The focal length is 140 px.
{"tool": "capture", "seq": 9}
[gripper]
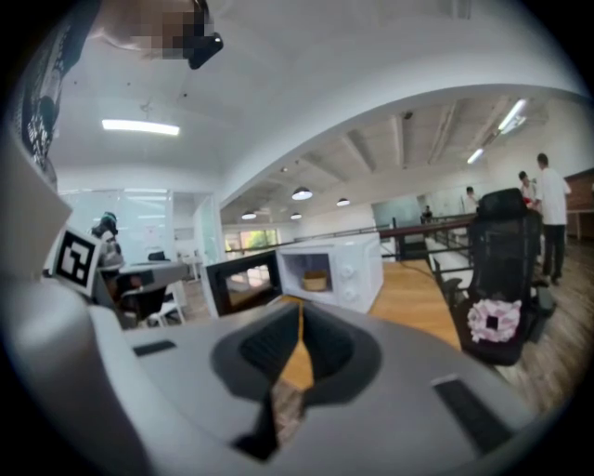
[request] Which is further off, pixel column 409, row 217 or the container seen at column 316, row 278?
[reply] pixel column 409, row 217
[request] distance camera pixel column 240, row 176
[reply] 2.4 m
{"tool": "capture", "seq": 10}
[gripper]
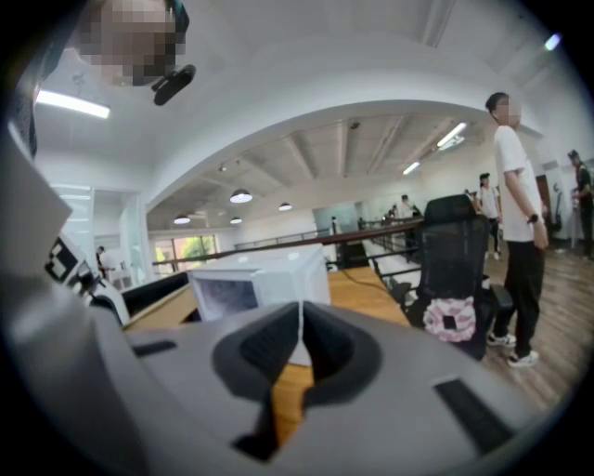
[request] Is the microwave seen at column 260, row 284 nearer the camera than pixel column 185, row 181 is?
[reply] yes
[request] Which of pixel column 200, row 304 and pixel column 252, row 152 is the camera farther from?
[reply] pixel column 252, row 152
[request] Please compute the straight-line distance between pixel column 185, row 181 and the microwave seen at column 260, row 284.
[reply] 2.3 m
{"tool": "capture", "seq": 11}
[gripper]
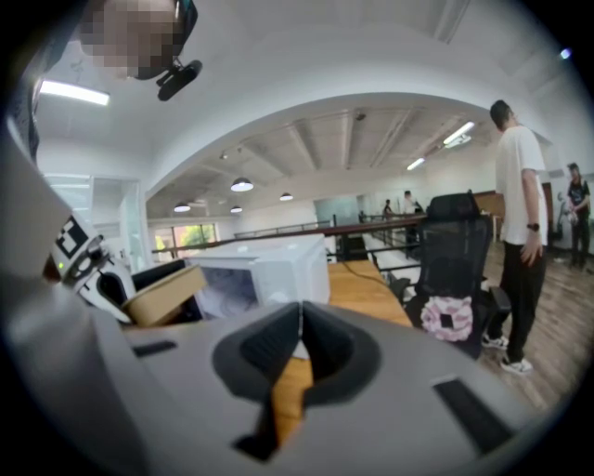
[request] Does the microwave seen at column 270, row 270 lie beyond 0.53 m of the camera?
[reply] no
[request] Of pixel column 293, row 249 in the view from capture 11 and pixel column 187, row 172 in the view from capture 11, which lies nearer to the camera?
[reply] pixel column 293, row 249 in the view from capture 11
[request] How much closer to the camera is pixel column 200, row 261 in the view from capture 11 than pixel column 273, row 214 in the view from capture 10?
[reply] 5.1 m
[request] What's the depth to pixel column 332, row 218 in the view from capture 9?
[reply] 5.9 m
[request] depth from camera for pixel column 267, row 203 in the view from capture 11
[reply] 5.6 m
